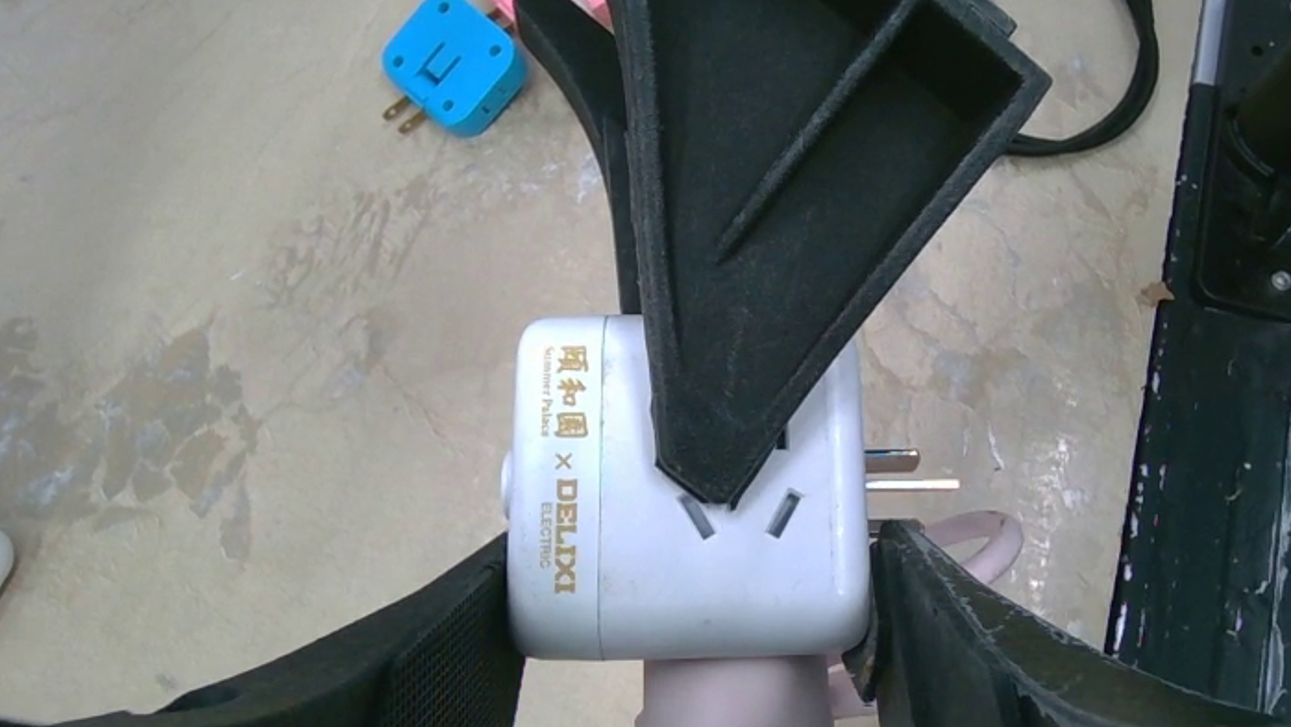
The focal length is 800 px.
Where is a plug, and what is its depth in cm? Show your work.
Location: (454, 61)
Opposite edges: (402, 130), (491, 21)
Span in the image = √((491 - 402)² + (130 - 21)²) = 141 px
True span ≈ 7.1 cm
Depth = focal length · true span / span in the image = 800 · 7.1 / 141 = 40.3 cm
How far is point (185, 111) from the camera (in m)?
0.411
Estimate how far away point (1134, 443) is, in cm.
35.9
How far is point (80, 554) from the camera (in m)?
0.339
